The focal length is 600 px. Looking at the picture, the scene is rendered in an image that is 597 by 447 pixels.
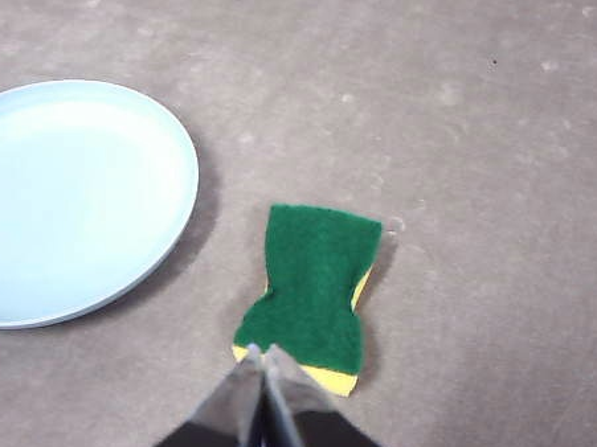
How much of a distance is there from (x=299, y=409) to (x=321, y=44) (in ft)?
1.450

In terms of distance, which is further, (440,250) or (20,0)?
(20,0)

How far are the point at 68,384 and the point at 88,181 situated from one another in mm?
142

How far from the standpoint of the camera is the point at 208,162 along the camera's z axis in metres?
0.426

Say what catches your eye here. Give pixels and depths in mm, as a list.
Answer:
- plate (39, 203): 389 mm
- sponge (313, 290): 324 mm

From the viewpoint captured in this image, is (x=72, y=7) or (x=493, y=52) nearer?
(x=493, y=52)

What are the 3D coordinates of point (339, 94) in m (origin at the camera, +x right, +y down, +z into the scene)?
(0.031, -0.099, 0.468)

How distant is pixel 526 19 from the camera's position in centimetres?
52.1

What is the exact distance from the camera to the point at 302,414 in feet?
0.319

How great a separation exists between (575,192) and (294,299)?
0.213 metres

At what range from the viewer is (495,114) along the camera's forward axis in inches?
17.87

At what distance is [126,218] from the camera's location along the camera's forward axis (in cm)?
38.3

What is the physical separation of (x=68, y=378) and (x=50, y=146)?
176 millimetres

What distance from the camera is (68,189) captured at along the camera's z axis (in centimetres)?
39.7

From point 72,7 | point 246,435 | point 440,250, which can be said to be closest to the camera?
point 246,435

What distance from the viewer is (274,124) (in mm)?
448

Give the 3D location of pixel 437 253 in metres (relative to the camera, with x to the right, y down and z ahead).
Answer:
(0.087, 0.019, 0.380)

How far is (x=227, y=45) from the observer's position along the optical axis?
504 millimetres
